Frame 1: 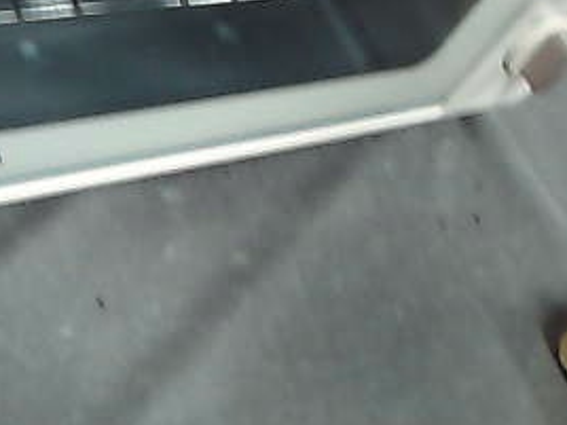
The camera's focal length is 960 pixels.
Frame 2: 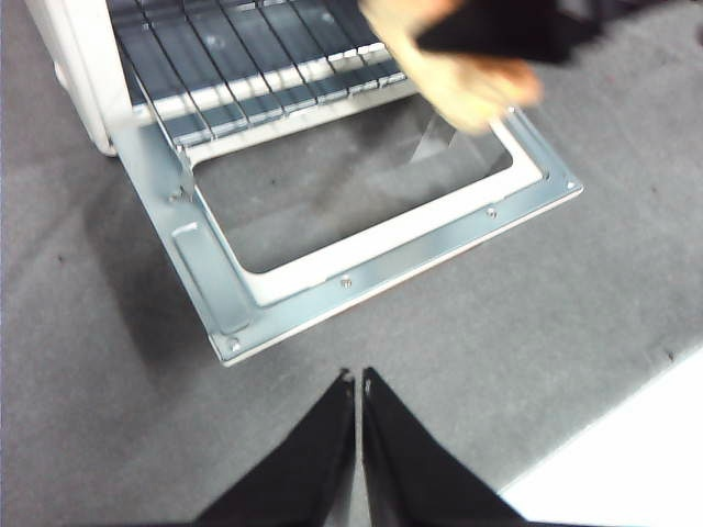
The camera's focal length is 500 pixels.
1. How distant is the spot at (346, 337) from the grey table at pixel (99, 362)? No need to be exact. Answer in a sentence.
Between the grey table at pixel (99, 362) and the spot at (346, 337), the distance is 148 mm.
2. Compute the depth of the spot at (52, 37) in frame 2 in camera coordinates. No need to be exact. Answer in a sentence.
The spot at (52, 37) in frame 2 has a depth from the camera of 253 mm.
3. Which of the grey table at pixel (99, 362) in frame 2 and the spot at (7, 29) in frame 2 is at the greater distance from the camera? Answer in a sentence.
Of the grey table at pixel (99, 362) in frame 2 and the spot at (7, 29) in frame 2, the camera is farther from the spot at (7, 29) in frame 2.
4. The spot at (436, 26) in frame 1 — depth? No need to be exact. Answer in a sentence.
By my estimate, the spot at (436, 26) in frame 1 is 439 mm from the camera.
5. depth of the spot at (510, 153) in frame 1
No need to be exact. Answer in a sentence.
The spot at (510, 153) in frame 1 is at a depth of 554 mm.
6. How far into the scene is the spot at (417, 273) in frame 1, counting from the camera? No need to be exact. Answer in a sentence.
Along the camera's viewing axis, the spot at (417, 273) in frame 1 is 476 mm out.
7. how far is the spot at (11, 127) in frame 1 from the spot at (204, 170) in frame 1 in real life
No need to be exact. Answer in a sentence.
distance from the spot at (204, 170) in frame 1 to the spot at (11, 127) in frame 1 is roughly 134 mm
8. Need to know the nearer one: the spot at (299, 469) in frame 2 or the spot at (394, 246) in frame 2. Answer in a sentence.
Measured from the camera, the closer of the spot at (299, 469) in frame 2 and the spot at (394, 246) in frame 2 is the spot at (299, 469) in frame 2.
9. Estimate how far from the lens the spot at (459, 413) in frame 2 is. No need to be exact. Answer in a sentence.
The camera is separated from the spot at (459, 413) in frame 2 by 328 mm.
